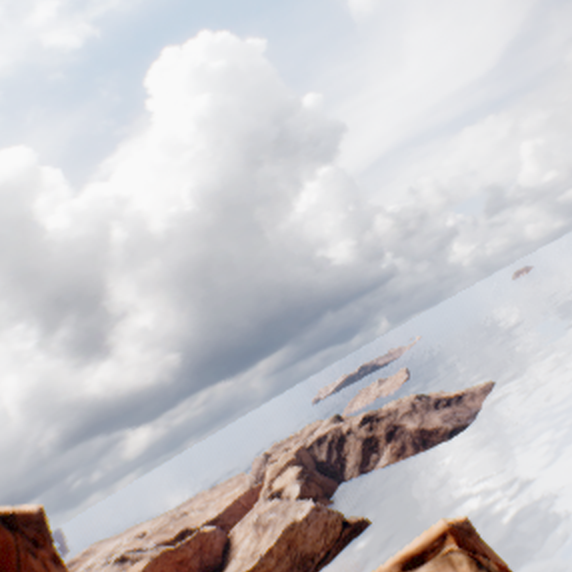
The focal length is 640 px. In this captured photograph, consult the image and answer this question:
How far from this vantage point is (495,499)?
7914cm

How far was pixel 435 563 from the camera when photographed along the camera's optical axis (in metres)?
23.2

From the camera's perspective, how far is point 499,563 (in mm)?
25592

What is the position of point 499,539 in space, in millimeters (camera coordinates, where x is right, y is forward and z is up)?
(23168, 68856, -26262)

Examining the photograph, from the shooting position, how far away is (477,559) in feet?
75.8

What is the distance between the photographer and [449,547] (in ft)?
78.0

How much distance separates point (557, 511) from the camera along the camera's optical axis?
6661 cm

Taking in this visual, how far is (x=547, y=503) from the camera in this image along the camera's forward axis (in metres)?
69.7

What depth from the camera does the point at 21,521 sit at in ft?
32.9

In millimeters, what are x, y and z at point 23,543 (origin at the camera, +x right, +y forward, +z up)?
(-3260, 9355, -3232)

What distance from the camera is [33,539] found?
32.2 ft
